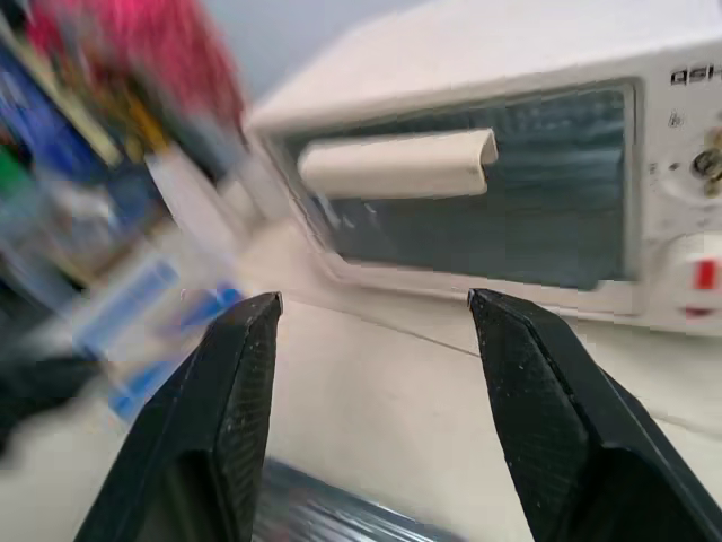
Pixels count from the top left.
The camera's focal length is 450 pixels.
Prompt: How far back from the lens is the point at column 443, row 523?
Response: Approximately 25.9 centimeters

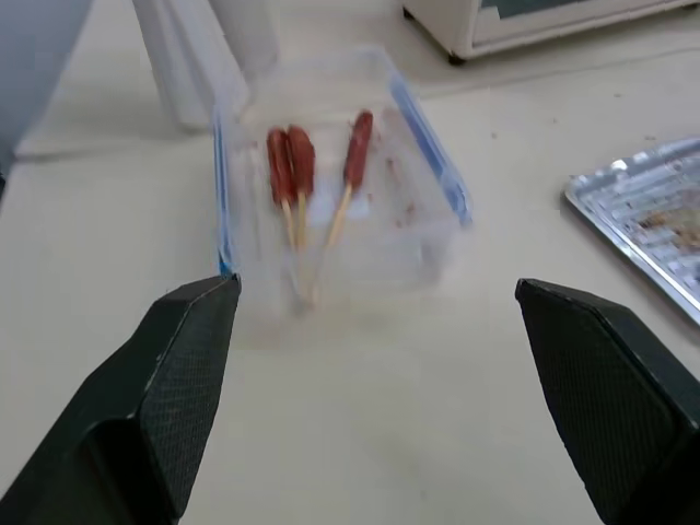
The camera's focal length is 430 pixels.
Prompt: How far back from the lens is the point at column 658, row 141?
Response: Approximately 31.0 centimeters

